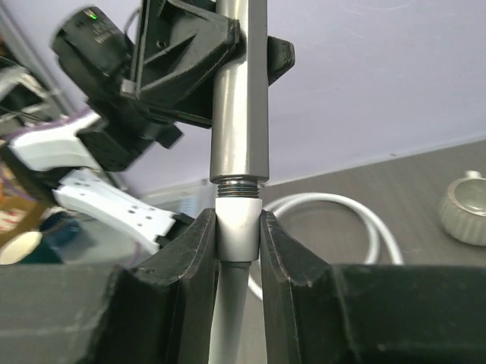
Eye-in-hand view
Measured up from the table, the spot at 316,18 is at 12.3 inches.
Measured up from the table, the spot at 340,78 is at 7.2 inches.
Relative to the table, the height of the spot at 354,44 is 9.7 inches.
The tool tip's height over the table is 13.7 inches.
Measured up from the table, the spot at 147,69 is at 16.1 inches.
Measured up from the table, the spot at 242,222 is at 14.2 inches.
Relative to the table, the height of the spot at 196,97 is 15.0 inches.
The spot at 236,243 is 13.9 inches above the table.
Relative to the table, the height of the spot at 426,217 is 0.0 inches.
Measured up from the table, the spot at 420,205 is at 0.0 inches.
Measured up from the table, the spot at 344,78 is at 7.1 inches.
